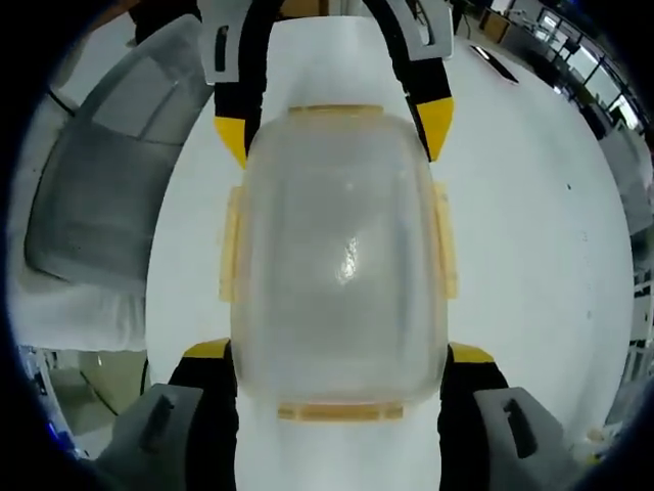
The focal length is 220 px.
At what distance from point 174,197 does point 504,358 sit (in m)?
0.388

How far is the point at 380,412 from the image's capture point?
78mm

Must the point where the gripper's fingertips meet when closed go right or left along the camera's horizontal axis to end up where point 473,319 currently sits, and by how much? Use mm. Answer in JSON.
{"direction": "right", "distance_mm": 110}

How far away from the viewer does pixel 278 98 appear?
0.215 meters

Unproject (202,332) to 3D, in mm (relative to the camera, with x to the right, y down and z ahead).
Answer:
(-119, 76, 159)

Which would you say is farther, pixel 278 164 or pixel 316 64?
pixel 316 64

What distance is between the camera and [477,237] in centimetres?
17.0

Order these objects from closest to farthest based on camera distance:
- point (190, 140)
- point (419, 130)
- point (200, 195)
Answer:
point (419, 130) < point (200, 195) < point (190, 140)

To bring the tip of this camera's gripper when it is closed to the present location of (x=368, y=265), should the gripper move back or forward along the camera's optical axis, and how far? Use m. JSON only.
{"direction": "back", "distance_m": 0.031}

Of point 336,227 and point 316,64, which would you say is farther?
point 316,64

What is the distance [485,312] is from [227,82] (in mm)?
256

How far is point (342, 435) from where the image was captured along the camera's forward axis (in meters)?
0.136

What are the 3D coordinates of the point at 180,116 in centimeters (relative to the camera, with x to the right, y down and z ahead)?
(-24.0, -20.7, 22.4)

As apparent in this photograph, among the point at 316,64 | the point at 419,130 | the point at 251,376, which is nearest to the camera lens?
the point at 251,376

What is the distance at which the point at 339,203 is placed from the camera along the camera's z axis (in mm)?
106

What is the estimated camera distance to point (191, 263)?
173 mm

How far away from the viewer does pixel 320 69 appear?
9.02 inches

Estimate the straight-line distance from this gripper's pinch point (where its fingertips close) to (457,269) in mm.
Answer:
108

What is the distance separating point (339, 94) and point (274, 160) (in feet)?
0.558

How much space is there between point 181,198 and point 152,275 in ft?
0.297

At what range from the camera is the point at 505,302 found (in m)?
0.155

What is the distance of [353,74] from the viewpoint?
22.3 centimetres

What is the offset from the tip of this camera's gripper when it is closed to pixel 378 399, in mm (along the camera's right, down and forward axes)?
(8, 12, -49)

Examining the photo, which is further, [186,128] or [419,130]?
[186,128]

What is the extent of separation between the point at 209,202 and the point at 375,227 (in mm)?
171

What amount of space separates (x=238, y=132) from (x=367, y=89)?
7.60 inches

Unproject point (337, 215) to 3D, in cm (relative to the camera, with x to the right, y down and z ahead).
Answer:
(0.1, -1.6, 10.4)
